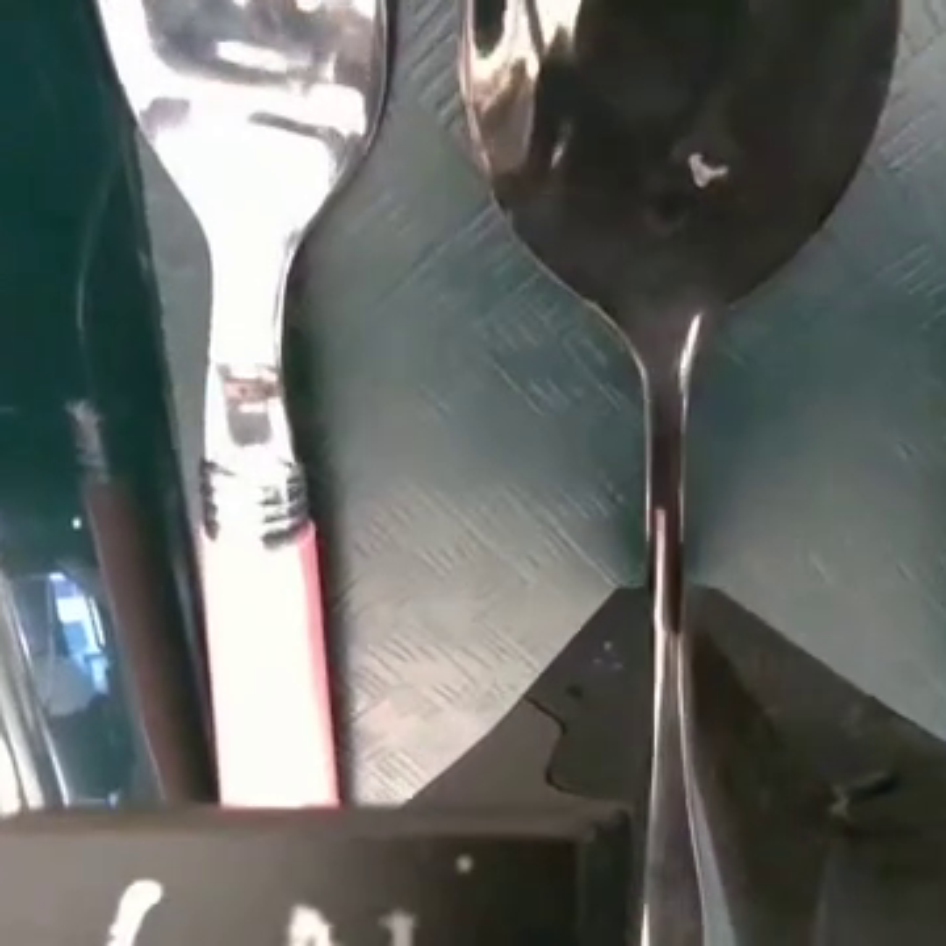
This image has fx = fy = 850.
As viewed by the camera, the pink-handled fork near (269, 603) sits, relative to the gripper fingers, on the left.
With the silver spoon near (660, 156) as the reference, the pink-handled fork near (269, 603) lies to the left in the picture.
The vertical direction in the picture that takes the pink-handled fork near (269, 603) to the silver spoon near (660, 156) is up.
